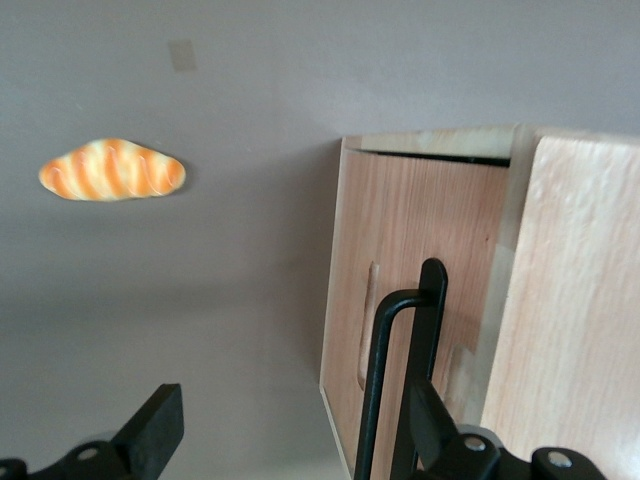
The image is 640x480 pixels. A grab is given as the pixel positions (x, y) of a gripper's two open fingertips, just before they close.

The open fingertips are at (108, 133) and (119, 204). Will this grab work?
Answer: Yes

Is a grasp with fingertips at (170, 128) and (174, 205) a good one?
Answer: No

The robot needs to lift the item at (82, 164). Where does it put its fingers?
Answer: [[113, 128], [123, 207]]

